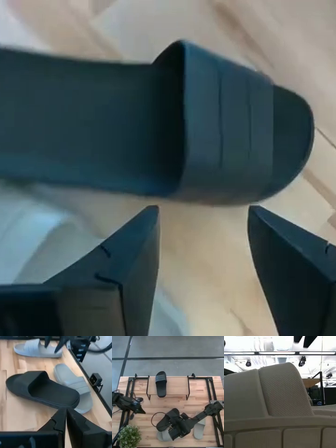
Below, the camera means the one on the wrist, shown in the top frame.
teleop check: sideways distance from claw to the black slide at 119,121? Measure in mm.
Left by 56 millimetres
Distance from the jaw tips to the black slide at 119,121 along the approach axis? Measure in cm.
11.3 centimetres
